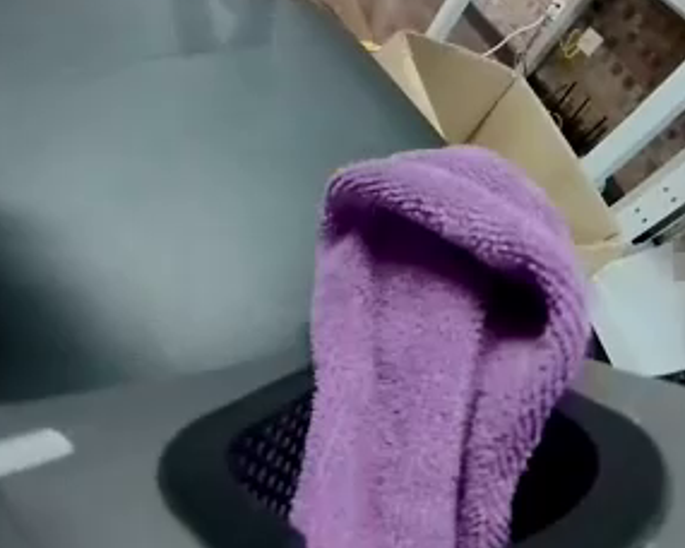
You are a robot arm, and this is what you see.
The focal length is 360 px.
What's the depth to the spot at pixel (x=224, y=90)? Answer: The camera is 16.9 cm from the spot at pixel (x=224, y=90).
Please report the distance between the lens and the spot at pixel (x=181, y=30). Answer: I'd estimate 17.8 cm.
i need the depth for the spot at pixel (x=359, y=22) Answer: Roughly 106.0 cm.
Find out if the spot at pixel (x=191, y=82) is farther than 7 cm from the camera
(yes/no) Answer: yes
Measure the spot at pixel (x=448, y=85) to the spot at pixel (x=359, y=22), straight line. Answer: Estimated: 67.7 cm.
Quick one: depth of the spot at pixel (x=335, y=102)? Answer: Its depth is about 19.6 cm.
